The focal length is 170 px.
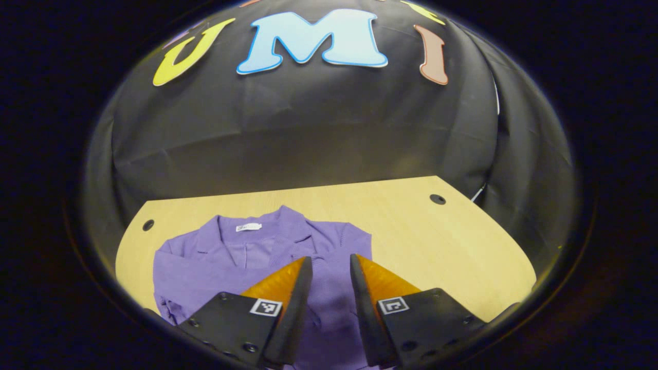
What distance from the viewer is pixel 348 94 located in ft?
1.151

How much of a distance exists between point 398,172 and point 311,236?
0.383 m

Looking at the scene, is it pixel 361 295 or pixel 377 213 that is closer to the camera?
pixel 361 295

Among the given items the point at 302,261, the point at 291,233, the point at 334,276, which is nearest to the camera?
the point at 302,261

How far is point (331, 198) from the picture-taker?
0.413 m

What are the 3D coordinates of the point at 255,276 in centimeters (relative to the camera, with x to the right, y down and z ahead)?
(-10.9, 14.8, 19.6)

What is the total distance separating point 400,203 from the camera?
1.286ft

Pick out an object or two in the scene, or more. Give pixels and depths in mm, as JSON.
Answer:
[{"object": "purple garment", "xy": [231, 261], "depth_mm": 215}, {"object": "desk", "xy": [412, 225], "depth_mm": 316}]

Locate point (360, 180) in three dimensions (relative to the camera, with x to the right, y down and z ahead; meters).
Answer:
(0.100, -0.031, 0.511)

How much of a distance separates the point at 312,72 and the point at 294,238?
1.410 ft

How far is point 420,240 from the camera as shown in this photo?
0.908 feet

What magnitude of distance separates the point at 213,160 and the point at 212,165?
0.021 meters

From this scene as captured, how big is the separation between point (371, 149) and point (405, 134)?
4.72 inches

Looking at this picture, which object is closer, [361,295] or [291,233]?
[361,295]

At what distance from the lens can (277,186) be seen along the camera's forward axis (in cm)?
48.0

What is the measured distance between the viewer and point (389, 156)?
1.548ft

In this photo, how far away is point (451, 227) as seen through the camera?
0.977 feet

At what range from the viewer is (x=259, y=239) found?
10.83 inches
